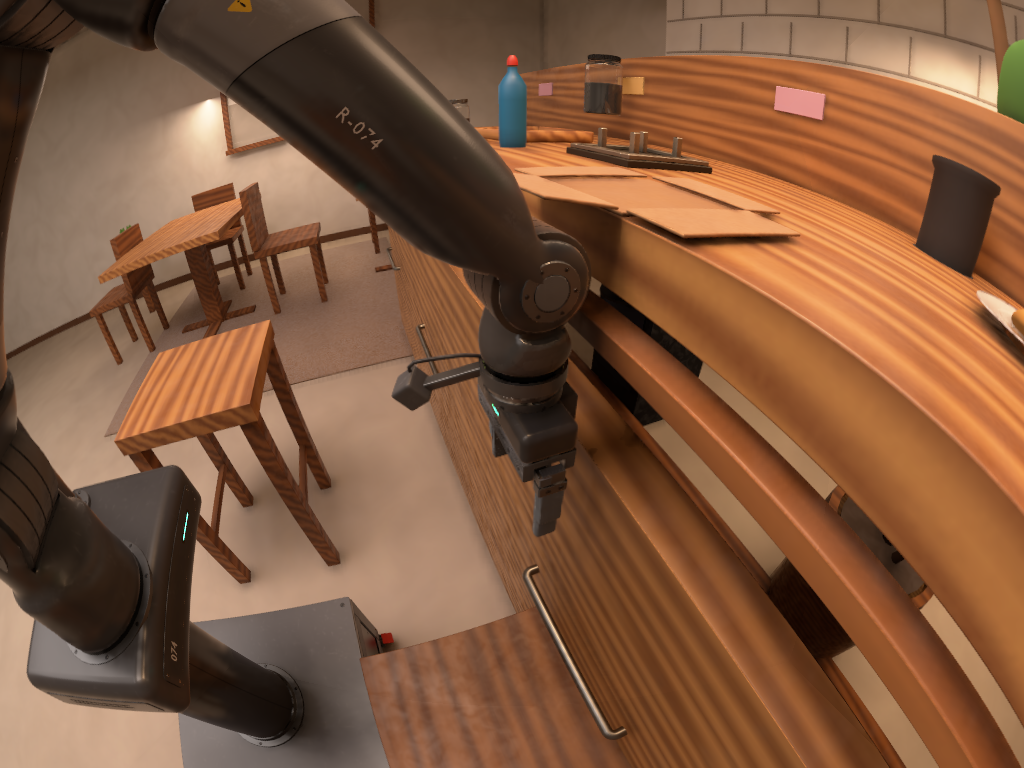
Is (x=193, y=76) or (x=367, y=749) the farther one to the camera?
(x=193, y=76)

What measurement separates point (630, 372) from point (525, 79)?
199.3 centimetres

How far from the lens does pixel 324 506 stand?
4.402 feet

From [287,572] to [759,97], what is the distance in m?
1.89

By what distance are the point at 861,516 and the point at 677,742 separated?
2.693 ft

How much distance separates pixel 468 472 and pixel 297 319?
1.95 meters

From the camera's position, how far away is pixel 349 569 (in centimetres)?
115.0

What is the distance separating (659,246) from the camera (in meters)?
0.24

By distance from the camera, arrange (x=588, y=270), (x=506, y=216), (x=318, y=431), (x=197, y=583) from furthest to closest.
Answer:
(x=318, y=431)
(x=197, y=583)
(x=588, y=270)
(x=506, y=216)

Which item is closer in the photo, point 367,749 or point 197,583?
point 367,749

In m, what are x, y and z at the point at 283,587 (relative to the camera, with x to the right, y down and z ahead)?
(-0.738, 0.657, 1.069)

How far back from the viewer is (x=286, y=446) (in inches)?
61.91

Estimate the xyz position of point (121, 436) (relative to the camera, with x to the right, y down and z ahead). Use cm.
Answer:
(-90.1, 12.1, 63.6)

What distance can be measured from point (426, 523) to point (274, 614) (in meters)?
0.63

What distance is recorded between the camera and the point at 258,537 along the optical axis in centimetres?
120.7

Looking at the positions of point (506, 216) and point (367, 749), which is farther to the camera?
point (367, 749)

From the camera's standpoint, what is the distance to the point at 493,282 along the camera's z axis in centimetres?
23.6

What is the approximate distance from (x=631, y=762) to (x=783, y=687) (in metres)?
0.46

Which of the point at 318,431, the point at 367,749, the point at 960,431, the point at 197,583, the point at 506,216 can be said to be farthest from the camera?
the point at 318,431

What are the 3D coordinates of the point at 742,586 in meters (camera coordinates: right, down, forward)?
(0.184, 0.162, 0.264)

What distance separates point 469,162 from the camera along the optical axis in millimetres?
184

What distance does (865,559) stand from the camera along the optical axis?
0.433 feet

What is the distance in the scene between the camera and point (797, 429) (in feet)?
0.55
